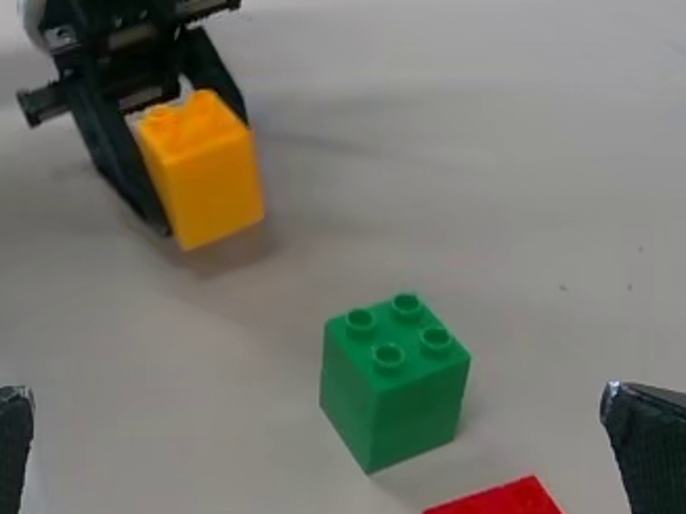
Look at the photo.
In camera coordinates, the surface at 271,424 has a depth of 9.9 in.
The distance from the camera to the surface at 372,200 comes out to 13.5 in.
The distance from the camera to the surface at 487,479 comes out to 9.4 in.
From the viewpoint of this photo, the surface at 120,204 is 13.1 in away.
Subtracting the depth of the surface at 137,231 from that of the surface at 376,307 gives -3.0 in.
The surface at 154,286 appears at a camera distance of 11.7 in.
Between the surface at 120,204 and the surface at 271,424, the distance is 5.1 in.
